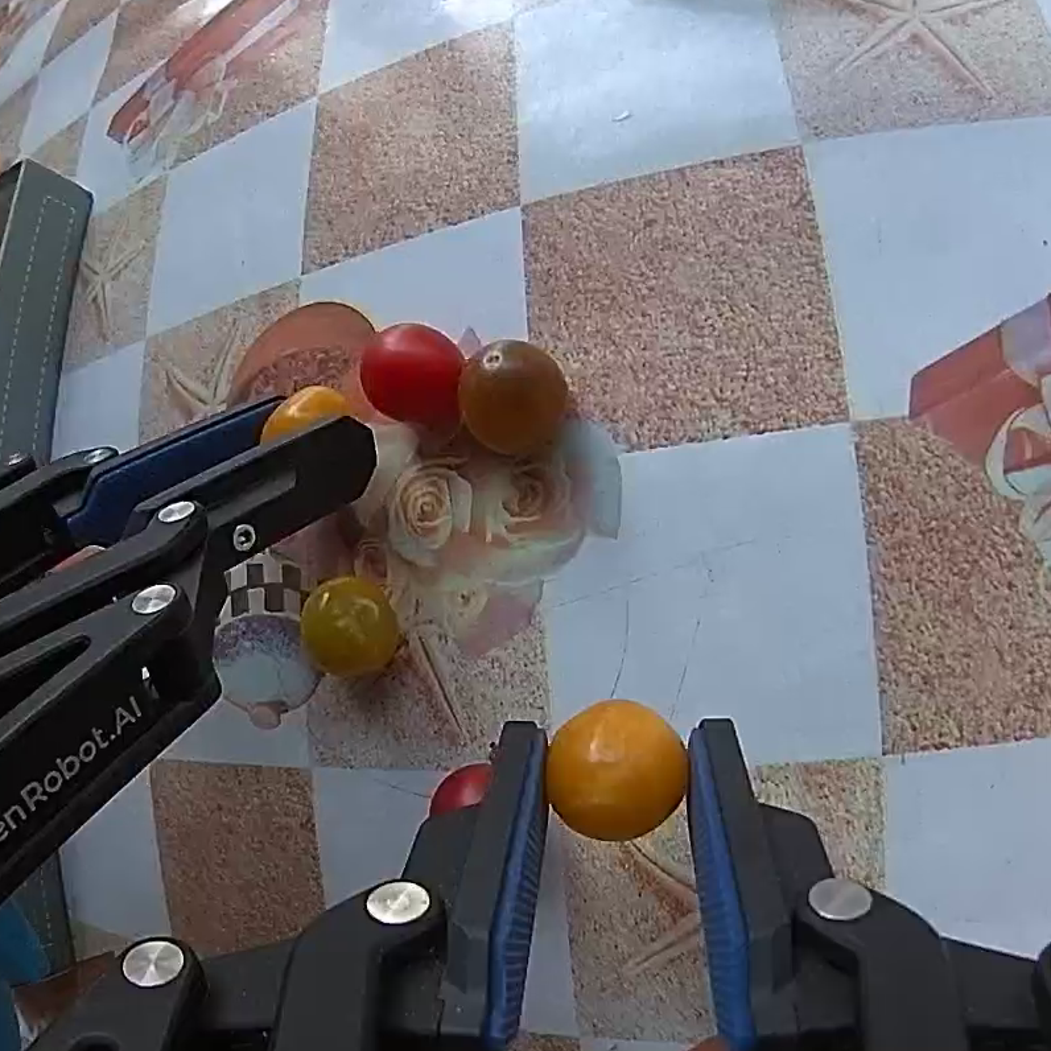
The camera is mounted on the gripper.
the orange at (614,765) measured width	2.1 cm
